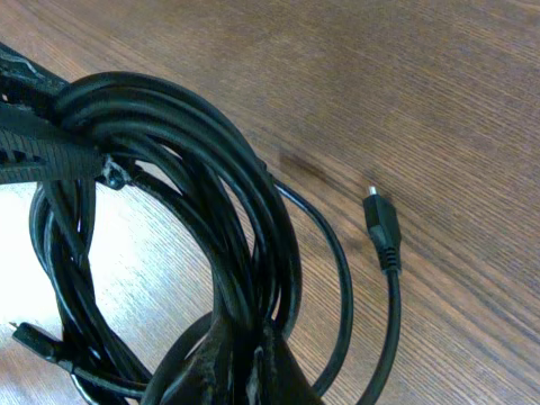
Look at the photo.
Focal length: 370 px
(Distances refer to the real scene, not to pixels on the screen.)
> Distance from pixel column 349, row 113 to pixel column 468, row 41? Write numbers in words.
eight centimetres
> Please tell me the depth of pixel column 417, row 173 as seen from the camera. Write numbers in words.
twenty-one centimetres
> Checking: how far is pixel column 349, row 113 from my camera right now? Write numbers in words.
twenty-three centimetres
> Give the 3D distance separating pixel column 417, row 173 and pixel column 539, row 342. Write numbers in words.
ten centimetres
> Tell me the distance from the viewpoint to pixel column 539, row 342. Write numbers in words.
eighteen centimetres
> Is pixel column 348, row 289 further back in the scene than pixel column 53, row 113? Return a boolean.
true
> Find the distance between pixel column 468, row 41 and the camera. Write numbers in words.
twenty-one centimetres
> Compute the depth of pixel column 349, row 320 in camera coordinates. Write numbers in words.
twenty centimetres
